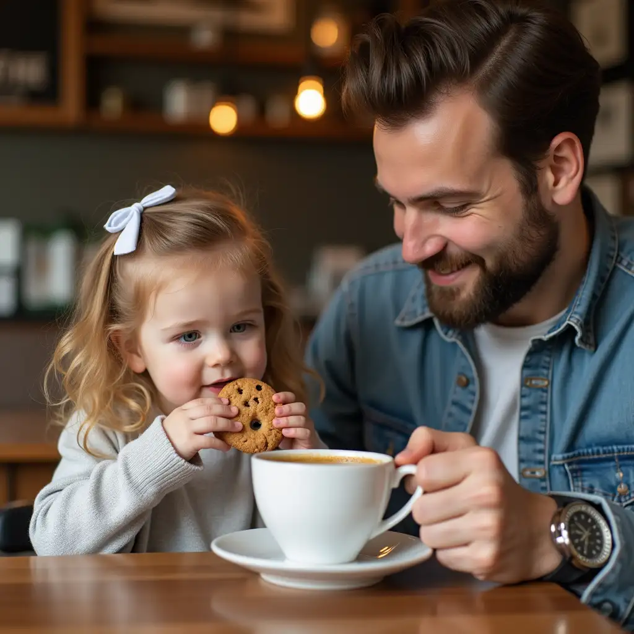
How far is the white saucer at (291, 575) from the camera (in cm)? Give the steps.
Opposite edges: (210, 547), (431, 554)
Actual size: about 22.9 cm
Size in the image = sqrt((431 - 210)^2 + (554 - 547)^2) = 221 px
Focal length: about 890 px
Distance from the camera = focal length * actual size / size in the image = 890 * 22.9 / 221 = 92.2 cm
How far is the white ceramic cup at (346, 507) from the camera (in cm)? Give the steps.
Opposite edges: (253, 491), (422, 491)
Actual size: about 17.5 cm
Size in the image = 422 - 253 = 169 px
Distance from the camera = focal length * actual size / size in the image = 890 * 17.5 / 169 = 92.2 cm
